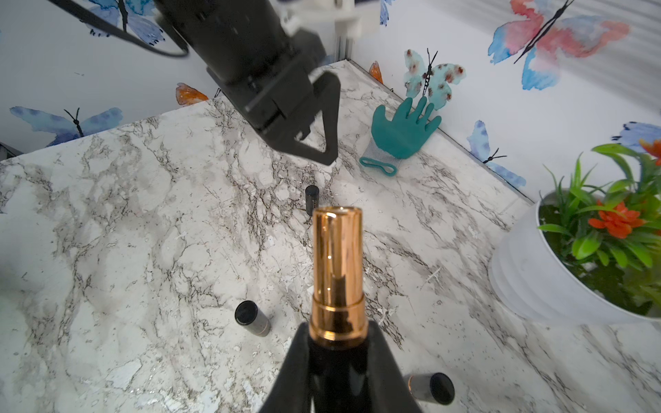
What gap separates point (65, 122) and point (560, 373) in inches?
32.98

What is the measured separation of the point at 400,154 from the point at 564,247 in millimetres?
255

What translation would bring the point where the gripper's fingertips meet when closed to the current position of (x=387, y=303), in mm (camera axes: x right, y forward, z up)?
(68, 193, -64)

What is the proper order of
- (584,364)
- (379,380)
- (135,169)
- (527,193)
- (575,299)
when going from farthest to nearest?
(527,193) > (135,169) > (584,364) > (575,299) > (379,380)

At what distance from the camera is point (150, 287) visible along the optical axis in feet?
0.916

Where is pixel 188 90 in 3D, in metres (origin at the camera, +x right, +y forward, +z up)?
(-0.320, 0.514, 0.238)

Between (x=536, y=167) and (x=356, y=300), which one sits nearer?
(x=356, y=300)

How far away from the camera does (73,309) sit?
10.26 inches

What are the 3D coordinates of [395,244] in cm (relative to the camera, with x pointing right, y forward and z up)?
(9.1, 33.3, -5.3)

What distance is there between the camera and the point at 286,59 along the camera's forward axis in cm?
13.3

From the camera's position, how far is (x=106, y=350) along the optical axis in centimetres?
24.3

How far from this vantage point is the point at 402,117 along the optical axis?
479 millimetres

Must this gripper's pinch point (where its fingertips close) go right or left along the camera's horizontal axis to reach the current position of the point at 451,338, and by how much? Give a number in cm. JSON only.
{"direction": "right", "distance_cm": 14.0}

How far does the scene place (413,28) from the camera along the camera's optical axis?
0.479 meters

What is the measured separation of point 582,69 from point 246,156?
505 mm

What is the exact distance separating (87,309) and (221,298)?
14.6 centimetres

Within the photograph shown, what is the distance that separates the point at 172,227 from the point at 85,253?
0.101 metres

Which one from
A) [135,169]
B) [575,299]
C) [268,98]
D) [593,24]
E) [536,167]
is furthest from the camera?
[536,167]

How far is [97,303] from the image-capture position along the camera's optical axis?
266 millimetres

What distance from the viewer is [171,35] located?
0.121 meters

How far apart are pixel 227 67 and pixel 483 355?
356mm

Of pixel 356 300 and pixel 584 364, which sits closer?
pixel 356 300

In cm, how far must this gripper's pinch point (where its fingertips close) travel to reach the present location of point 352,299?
3.3

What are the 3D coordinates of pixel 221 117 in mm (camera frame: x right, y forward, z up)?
(-218, 455, 161)

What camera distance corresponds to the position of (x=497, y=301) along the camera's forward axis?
29.9 cm

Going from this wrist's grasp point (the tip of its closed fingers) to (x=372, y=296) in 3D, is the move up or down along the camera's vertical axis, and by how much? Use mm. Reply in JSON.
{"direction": "down", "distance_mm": 57}

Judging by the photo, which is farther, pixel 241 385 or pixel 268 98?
pixel 241 385
